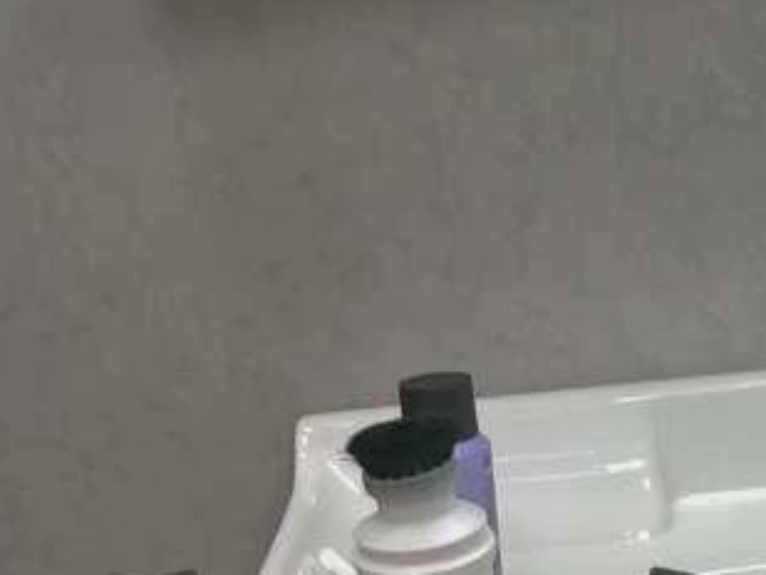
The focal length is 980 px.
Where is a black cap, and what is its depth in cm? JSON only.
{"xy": [435, 395], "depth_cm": 41.9}
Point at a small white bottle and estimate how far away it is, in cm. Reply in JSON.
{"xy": [425, 556], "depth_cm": 25.2}
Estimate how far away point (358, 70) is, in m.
0.571
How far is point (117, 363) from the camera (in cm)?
61.6
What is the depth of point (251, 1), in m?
0.566
